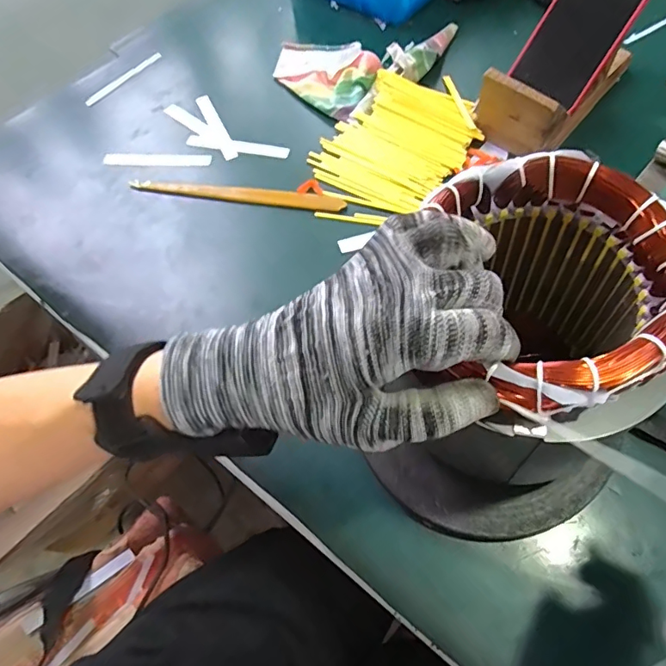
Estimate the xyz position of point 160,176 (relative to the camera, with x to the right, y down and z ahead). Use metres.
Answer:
(-0.171, -0.157, 0.528)

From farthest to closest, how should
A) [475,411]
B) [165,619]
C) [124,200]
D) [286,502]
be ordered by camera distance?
[124,200], [165,619], [286,502], [475,411]

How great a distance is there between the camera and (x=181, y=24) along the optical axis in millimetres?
668

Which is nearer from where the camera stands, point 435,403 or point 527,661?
point 435,403

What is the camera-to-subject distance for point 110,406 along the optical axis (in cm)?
23.3

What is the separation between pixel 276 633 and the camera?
1.418ft

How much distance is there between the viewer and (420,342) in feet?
0.615

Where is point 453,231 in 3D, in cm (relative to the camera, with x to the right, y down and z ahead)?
(5.1, -4.2, 20.2)

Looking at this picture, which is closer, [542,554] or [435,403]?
[435,403]

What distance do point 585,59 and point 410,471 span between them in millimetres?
438

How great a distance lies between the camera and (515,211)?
27.0cm

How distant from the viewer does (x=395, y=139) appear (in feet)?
1.696

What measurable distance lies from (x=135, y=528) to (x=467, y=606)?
0.408m

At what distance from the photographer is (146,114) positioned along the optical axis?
1.862 ft

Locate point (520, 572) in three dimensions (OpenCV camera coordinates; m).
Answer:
(0.126, 0.161, 0.309)

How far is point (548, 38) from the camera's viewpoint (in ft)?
1.589

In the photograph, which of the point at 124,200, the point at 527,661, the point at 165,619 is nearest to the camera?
the point at 527,661

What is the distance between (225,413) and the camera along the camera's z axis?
0.223m

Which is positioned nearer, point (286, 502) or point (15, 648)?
point (286, 502)

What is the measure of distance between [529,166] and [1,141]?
1.786 feet

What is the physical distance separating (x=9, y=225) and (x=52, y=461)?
0.331 m

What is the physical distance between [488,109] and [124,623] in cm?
62.4

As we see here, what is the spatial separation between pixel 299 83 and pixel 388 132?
126mm
